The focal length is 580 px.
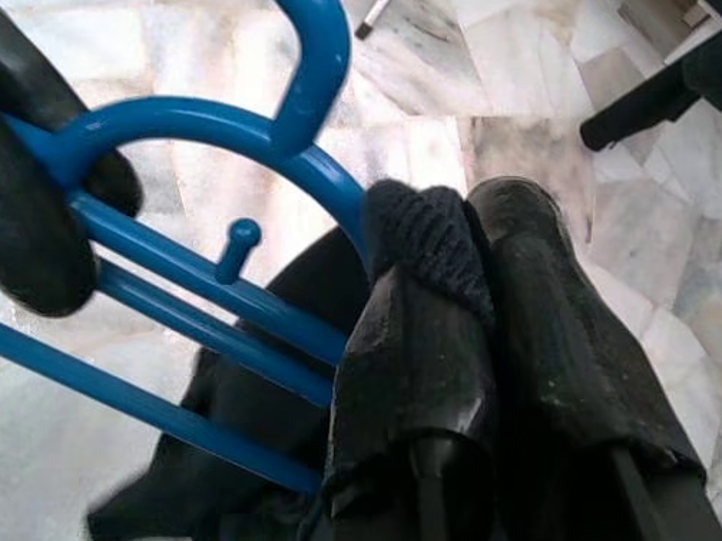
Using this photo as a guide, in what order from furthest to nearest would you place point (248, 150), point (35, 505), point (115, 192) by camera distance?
point (35, 505) > point (115, 192) > point (248, 150)

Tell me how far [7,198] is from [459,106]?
1.132m

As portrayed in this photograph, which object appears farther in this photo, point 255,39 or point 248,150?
point 255,39

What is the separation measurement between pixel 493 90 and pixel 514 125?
0.088 metres

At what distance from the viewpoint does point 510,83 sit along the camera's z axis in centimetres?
123.7

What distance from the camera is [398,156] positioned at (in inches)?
42.33

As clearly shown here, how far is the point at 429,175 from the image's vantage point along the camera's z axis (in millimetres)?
1083

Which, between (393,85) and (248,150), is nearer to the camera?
(248,150)

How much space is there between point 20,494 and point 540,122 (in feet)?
3.647

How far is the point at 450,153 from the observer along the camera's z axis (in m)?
1.117

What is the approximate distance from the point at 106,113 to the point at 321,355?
67 millimetres

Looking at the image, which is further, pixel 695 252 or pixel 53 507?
pixel 695 252

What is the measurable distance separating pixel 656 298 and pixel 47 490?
3.649 ft

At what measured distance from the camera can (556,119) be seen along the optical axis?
1249mm

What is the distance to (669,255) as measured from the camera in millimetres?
1230

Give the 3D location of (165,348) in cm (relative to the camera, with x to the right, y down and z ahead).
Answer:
(-27.8, 11.2, 85.5)

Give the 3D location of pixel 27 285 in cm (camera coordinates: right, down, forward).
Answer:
(-6.4, 0.3, 11.7)

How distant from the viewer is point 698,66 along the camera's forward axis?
0.883m

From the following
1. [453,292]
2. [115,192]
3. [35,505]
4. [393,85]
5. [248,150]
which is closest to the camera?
[453,292]

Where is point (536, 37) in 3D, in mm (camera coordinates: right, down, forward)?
(410, -543, 1316)

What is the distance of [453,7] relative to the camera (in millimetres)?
1254

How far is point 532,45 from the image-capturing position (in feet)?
4.268

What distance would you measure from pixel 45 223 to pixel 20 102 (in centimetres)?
3.1
